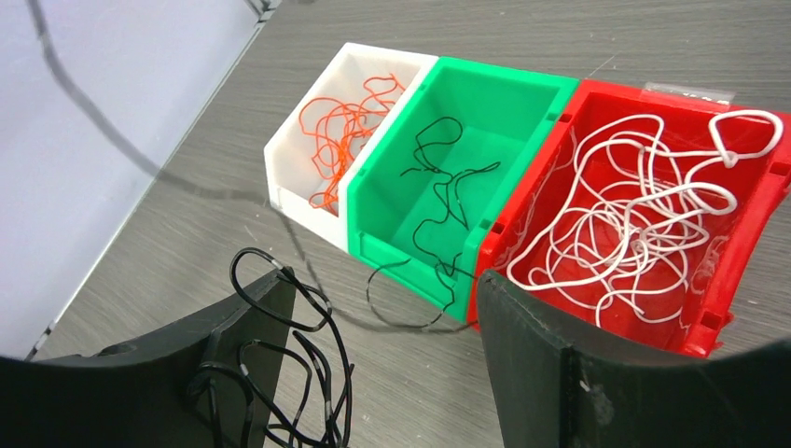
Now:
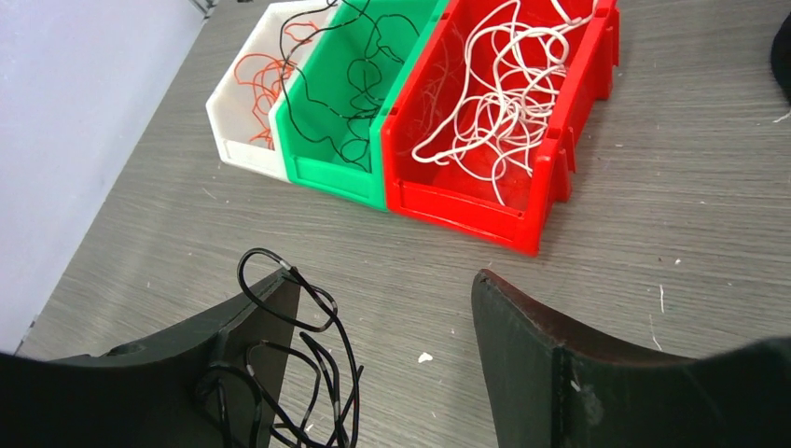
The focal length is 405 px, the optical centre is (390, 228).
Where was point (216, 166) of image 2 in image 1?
[261, 203]
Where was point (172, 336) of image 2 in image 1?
on the gripper
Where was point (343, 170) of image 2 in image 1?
[418, 265]
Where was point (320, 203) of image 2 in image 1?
[378, 279]
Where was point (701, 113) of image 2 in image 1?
out of view
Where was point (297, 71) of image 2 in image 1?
[375, 138]
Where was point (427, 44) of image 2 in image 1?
[542, 149]
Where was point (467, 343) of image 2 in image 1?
out of view
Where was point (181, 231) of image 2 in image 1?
[216, 271]
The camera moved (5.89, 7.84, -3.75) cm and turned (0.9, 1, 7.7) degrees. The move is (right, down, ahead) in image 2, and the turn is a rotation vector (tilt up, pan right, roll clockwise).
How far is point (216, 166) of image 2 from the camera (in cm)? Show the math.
In image 1: (261, 203)
Lens distortion: small
Corrected for the turn = (261, 203) rotated by (-0.9, -1, -7.7) degrees = (251, 227)
Parallax in y = 227 − 166 = 61 px
Pixels from centre = 227 − 228 = -1 px
Depth = (focal length × move down − pixels from centre × move ahead) / parallax = (405 × 7.84 − (-1) × (-3.75)) / 61 = (3175.2 − 3.75) / 61 = 3171.45 / 61 = 52.0 cm
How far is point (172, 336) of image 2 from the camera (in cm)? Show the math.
In image 1: it moves with the camera, so can't triangulate
Estimated depth ≈ 8.3 cm
